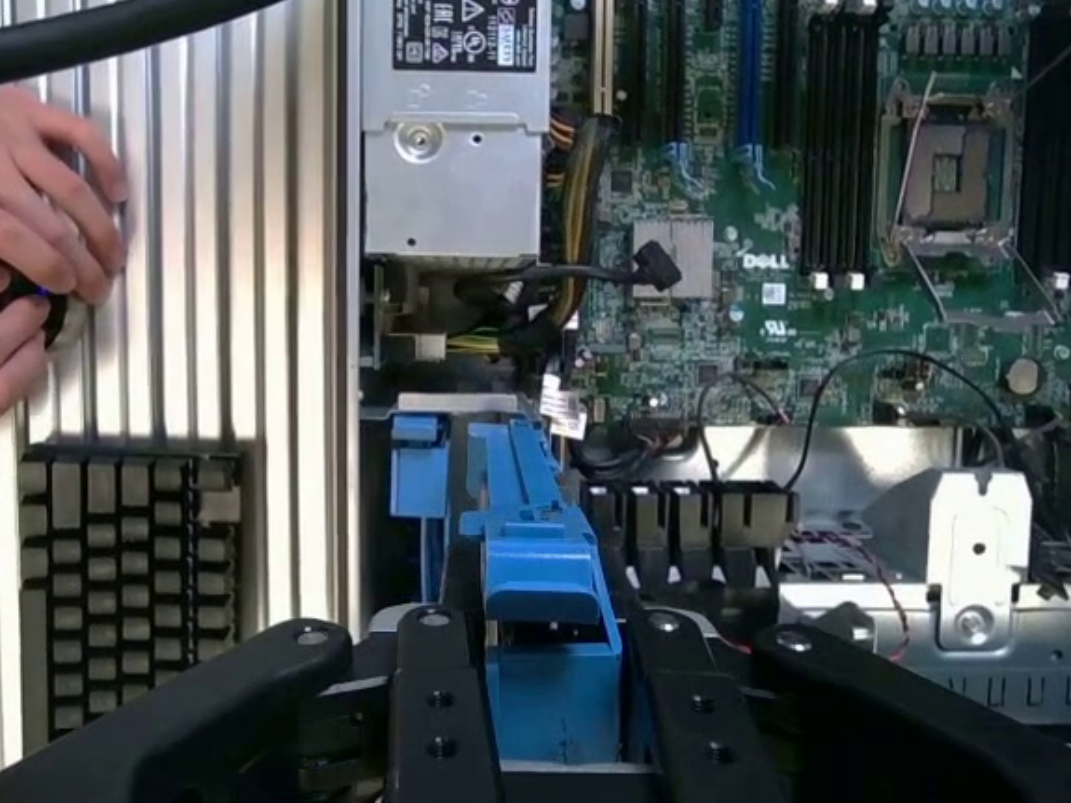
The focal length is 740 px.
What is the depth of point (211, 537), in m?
0.40
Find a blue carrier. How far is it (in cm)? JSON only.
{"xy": [537, 559], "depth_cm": 11.8}
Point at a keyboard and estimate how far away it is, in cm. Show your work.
Pixel: (135, 580)
Endpoints: (23, 596), (235, 596)
Apparent span = 235 - 23 = 212 px
Actual span ≈ 11.8 cm
Depth = focal length · actual span / apparent span = 740 · 11.8 / 212 = 41.2 cm
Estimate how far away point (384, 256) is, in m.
0.27
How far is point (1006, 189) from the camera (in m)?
0.41
